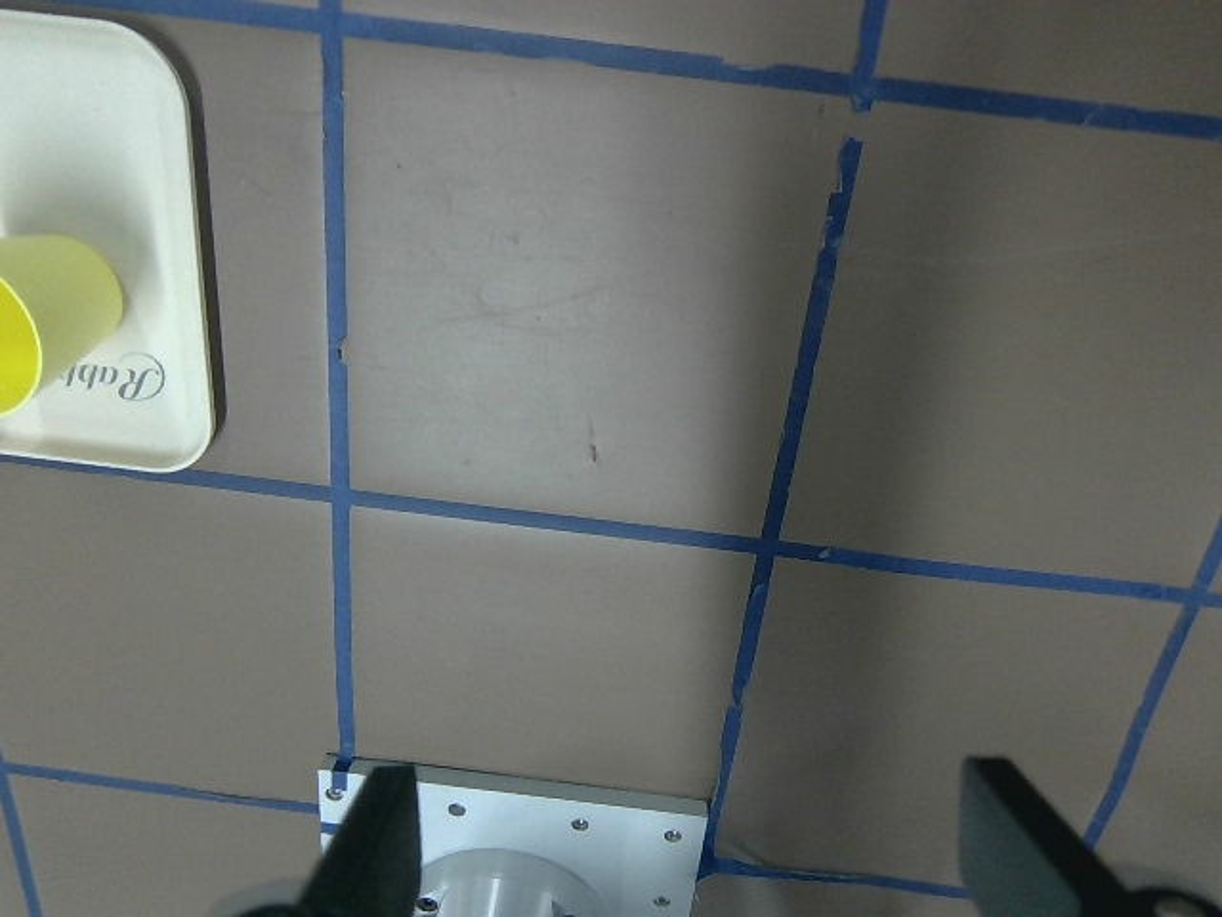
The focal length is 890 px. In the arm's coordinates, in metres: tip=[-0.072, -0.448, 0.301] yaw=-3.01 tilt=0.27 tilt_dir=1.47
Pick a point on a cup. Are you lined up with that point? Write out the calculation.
Cup: at (62, 295)
Going straight down, the gripper lands at: (680, 350)
Offset right in the image ≈ -0.280 m
Offset up in the image ≈ 0.041 m
Image right, in the arm's axes = (cos(yaw), sin(yaw)) = (cos(-3.01), sin(-3.01)) = (-0.991, -0.131)
Image up, in the arm's axes = (-sin(yaw), cos(yaw)) = (0.131, -0.991)
Move = offset right × image right + offset up × image up = -0.280 × (-0.991, -0.131) + 0.041 × (0.131, -0.991) = (0.283, -0.004) m
New position = tip + move = (-0.072, -0.448) + (0.283, -0.004) = (0.211, -0.452) m
Length of the move = √(0.283² + (-0.004)²) = 0.283 m
Lined up (within 0.02 m)? 0.283 ≥ 0.02, so no
